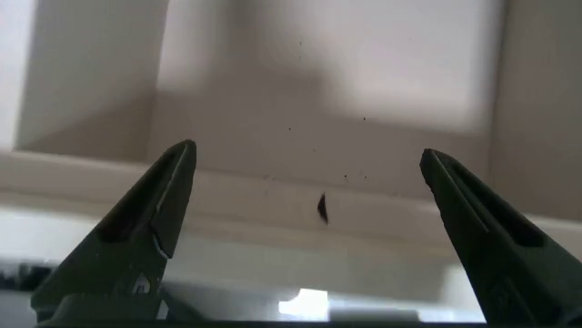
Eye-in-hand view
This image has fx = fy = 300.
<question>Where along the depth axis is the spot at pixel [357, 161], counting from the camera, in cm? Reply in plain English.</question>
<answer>From the viewpoint of this photo, the spot at pixel [357, 161] is 29.7 centimeters away.</answer>
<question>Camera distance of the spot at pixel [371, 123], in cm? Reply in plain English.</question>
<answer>The picture puts the spot at pixel [371, 123] at a depth of 29.9 centimeters.</answer>
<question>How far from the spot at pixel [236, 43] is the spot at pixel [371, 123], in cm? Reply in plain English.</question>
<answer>As the crow flies, the spot at pixel [371, 123] to the spot at pixel [236, 43] is 15.4 centimeters.</answer>
